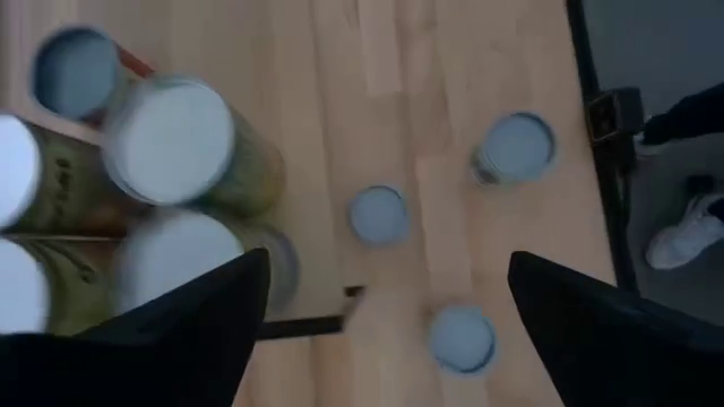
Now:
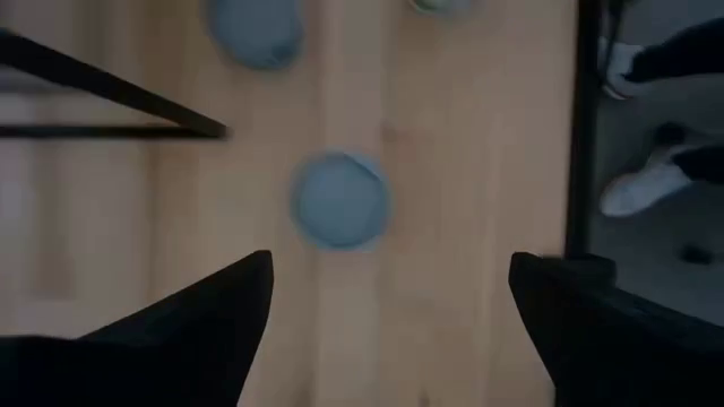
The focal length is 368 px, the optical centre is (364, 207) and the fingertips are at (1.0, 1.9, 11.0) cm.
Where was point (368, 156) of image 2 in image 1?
[466, 300]
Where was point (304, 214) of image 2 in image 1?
[441, 354]
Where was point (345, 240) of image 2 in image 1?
[471, 365]
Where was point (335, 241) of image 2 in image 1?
[464, 367]
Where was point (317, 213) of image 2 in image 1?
[449, 352]
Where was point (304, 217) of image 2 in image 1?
[442, 356]
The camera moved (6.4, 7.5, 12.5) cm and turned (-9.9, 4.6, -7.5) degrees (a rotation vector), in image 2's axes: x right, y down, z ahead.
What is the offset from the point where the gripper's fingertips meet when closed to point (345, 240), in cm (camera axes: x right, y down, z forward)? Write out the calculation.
In image 1: (471, 365)
Lens distortion: small
Without the rotation = (471, 365) rotated by (9.9, -4.6, 7.5) degrees = (419, 302)
Disparity in x = 419 - 345 = 74 px
Pixels from centre = 419 - 364 = 55 px
Depth = (focal length × move right - pixels from centre × move ahead) / disparity = (368 × 6.4 - 55 × 12.5) / 74 = (2355.2 - 687.5) / 74 = 1667.7 / 74 = 22.5 cm
Right of the camera = (x - centre x) × depth / focal length = (345 - 364) × 22.5 / 368 = -1.2 cm
Down from the camera = (y - centre y) × depth / focal length = (240 - 207) × 22.5 / 368 = 2.0 cm
Offset = (right, down, depth) - fingertips = (-1.2, 2.0, 22.5) - (1.0, 1.9, 11.0) = (-2.2, 0.1, 11.5) cm
Between the fingers? no
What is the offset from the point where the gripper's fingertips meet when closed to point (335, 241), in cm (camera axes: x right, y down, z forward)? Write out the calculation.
In image 1: (464, 367)
Lens distortion: small
Without the rotation = (464, 367) rotated by (9.9, -4.6, 7.5) degrees = (412, 303)
Disparity in x = 412 - 335 = 77 px
Pixels from centre = 412 - 364 = 48 px
Depth = (focal length × move right - pixels from centre × move ahead) / disparity = (368 × 6.4 - 48 × 12.5) / 77 = (2355.2 - 600) / 77 = 1755.2 / 77 = 22.8 cm
Right of the camera = (x - centre x) × depth / focal length = (335 - 364) × 22.8 / 368 = -1.8 cm
Down from the camera = (y - centre y) × depth / focal length = (241 - 207) × 22.8 / 368 = 2.1 cm
Offset = (right, down, depth) - fingertips = (-1.8, 2.1, 22.8) - (1.0, 1.9, 11.0) = (-2.8, 0.2, 11.8) cm
Between the fingers? no
